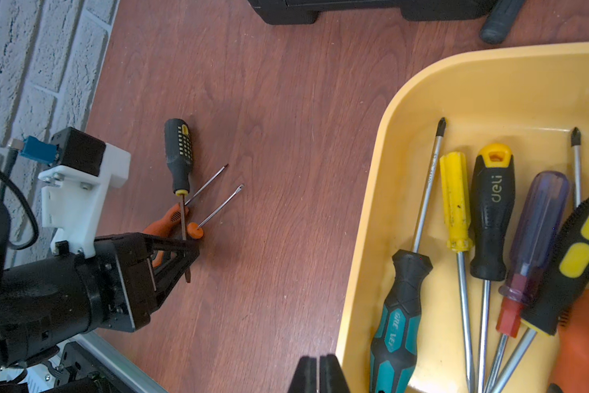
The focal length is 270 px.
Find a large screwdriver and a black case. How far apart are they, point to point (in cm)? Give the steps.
Large screwdriver: at (394, 340), depth ≈ 18.6 cm
Black case: at (283, 2), depth ≈ 27.2 cm
Offset across the image ≈ 29.7 cm
Depth offset = 27.2 − 18.6 = 8.6 cm
Distance = √(offset across the image² + depth offset²) = √(29.7² + 8.6²) = 30.9 cm
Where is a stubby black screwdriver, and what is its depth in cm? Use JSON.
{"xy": [176, 129], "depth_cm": 33.9}
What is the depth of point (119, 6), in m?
0.455
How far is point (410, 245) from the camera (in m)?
0.215
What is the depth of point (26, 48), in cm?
46.3
